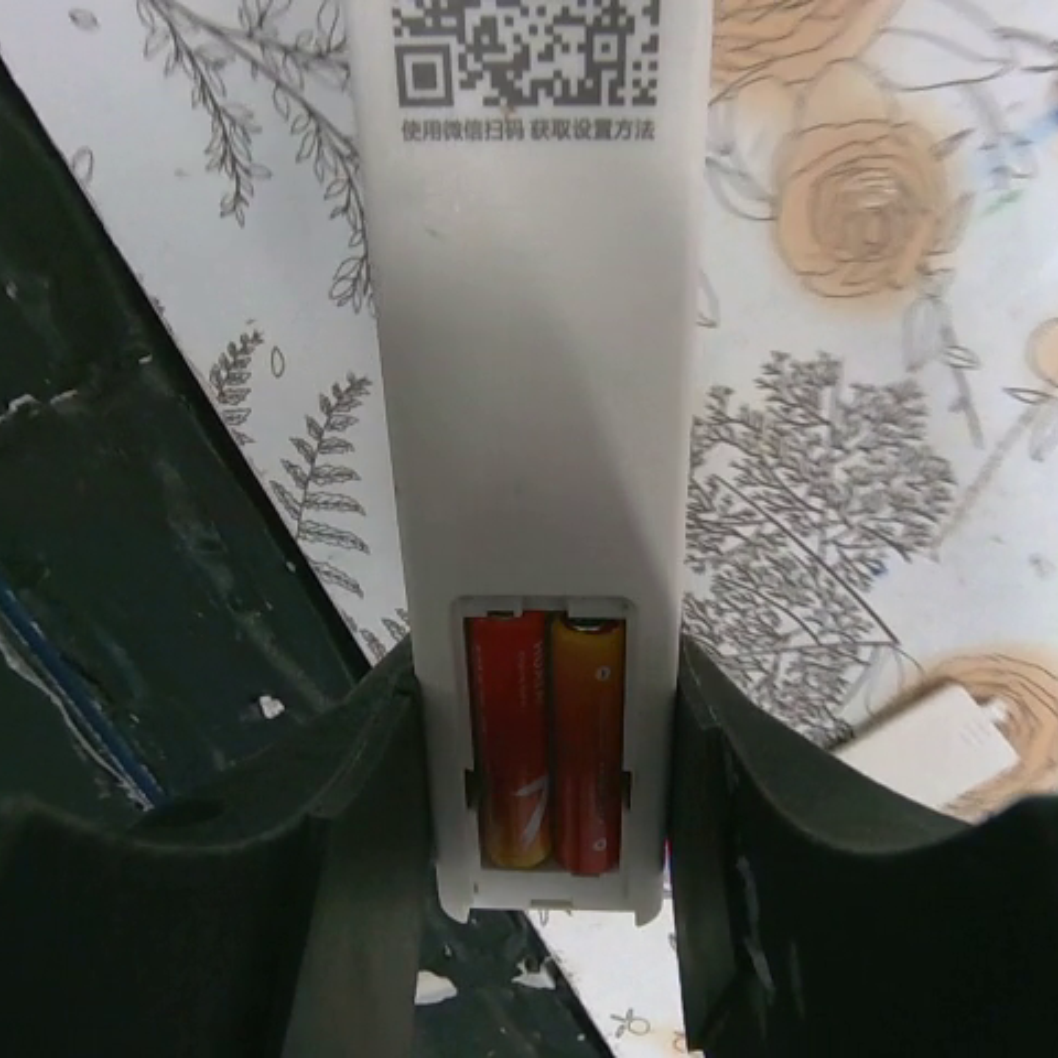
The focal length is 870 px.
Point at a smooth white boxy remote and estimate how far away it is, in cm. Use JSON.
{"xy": [530, 133], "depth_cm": 8.6}
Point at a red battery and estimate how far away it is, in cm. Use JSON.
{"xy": [505, 644], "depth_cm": 11.2}
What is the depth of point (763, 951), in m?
0.066
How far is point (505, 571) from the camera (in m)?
0.108
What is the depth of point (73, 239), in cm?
15.0
